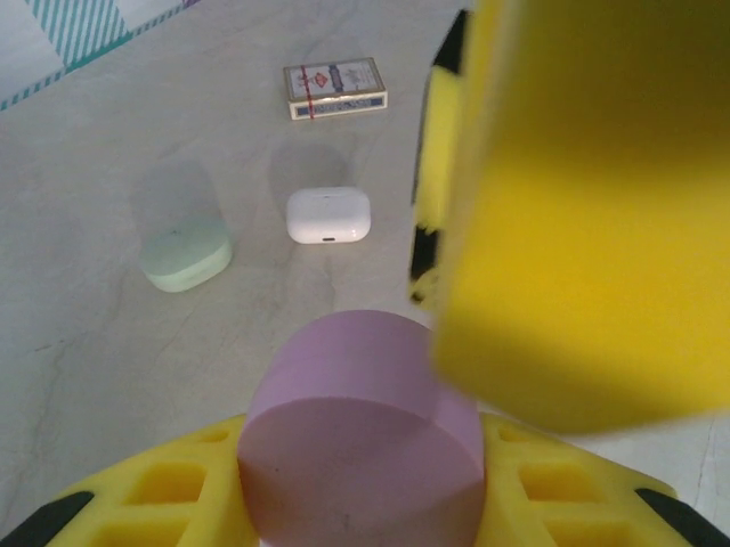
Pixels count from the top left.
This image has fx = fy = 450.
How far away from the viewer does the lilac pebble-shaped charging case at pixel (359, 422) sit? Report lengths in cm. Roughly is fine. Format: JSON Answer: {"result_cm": 6}
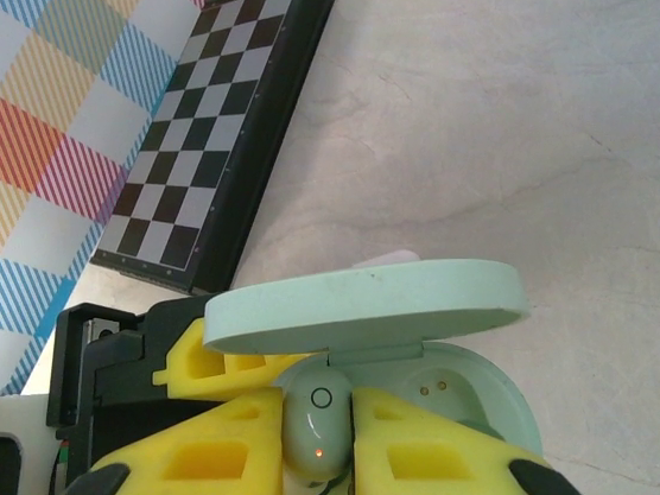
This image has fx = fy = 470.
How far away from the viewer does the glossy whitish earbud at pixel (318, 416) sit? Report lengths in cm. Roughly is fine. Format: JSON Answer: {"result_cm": 8}
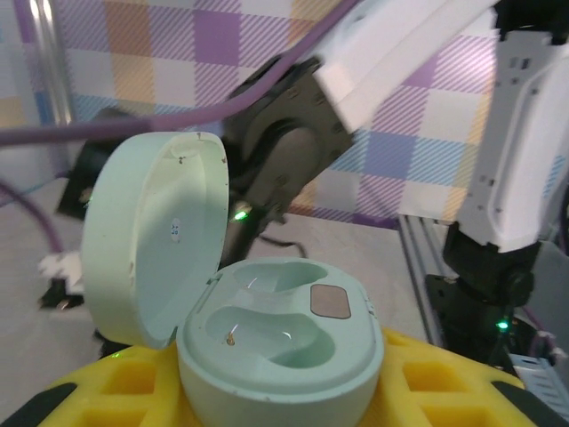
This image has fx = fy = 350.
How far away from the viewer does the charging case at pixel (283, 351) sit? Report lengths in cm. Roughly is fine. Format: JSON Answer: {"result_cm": 7}
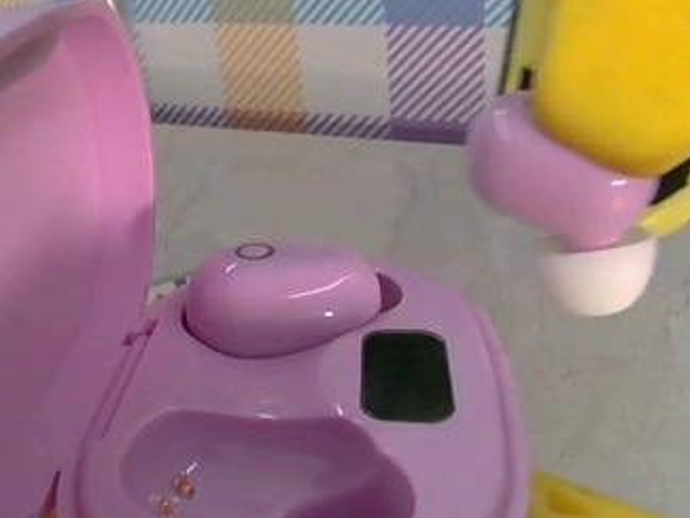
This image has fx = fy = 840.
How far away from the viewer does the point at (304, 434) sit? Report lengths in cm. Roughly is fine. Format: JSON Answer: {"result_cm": 7}
